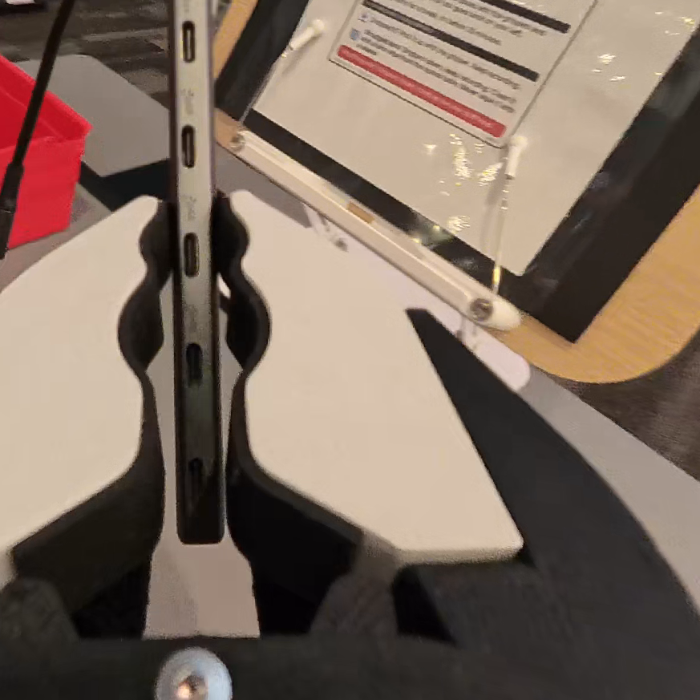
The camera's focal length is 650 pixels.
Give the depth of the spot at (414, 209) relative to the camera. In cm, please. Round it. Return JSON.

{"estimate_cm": 39}

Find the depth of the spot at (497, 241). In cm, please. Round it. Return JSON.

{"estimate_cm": 37}

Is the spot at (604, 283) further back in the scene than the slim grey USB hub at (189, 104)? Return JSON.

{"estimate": true}

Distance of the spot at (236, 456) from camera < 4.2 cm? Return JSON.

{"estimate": false}

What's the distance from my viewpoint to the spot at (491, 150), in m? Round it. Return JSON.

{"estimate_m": 0.36}

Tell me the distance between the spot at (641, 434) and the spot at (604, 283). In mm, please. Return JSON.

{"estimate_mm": 1473}

